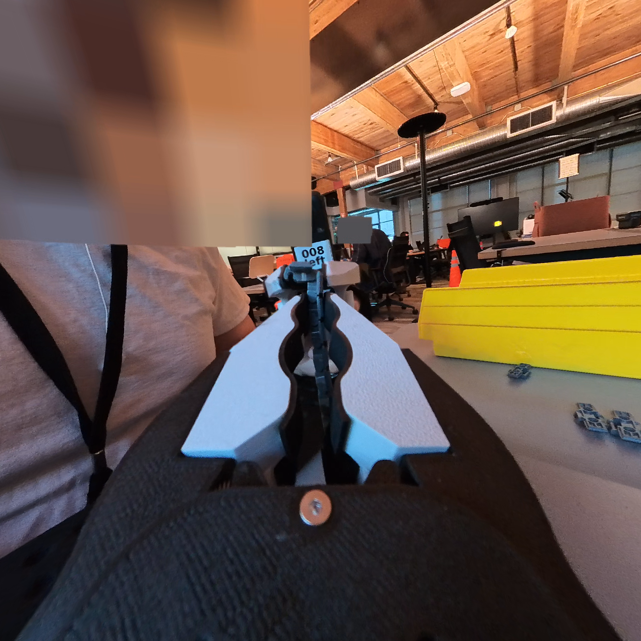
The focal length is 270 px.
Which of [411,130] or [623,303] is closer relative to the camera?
[623,303]

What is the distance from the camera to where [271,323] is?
4.30 inches

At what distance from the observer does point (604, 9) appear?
331.1cm

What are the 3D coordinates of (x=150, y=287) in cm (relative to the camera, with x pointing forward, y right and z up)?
(26.7, -16.8, 3.2)

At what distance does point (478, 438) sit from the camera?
2.61 inches

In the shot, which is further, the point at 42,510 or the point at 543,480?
the point at 42,510

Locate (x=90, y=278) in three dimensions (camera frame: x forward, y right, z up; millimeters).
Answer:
(222, -190, 35)

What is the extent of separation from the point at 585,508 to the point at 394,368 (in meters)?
0.17

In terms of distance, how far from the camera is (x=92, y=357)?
0.730 feet

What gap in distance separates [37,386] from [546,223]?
9.413ft

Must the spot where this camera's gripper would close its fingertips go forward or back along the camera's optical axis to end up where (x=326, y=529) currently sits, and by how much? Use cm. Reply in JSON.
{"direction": "back", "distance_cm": 10.6}

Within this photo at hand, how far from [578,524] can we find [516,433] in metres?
0.08

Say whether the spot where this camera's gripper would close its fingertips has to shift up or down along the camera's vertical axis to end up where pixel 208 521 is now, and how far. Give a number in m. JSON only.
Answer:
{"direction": "down", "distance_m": 0.049}

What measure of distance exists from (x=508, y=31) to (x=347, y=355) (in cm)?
522.5

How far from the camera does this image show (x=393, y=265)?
145.08 inches

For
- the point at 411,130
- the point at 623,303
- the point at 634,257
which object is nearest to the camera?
the point at 623,303

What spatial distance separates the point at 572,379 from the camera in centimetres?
28.5

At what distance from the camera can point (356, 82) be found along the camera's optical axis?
2.94m

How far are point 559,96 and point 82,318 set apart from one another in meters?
7.19

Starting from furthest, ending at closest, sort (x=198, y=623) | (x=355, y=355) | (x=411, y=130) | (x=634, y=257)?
(x=411, y=130) > (x=634, y=257) > (x=355, y=355) > (x=198, y=623)

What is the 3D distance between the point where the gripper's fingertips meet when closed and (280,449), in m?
0.09

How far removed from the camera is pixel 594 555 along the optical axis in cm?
13.2

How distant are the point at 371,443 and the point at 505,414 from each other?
9.58 inches

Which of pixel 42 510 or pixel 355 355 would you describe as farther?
pixel 42 510

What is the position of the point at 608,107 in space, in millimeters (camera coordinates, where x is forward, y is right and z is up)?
(4269, 4576, 3384)

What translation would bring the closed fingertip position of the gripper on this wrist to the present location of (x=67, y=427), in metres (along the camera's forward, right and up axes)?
(0.055, -0.193, -0.096)

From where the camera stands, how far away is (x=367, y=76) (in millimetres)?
2880
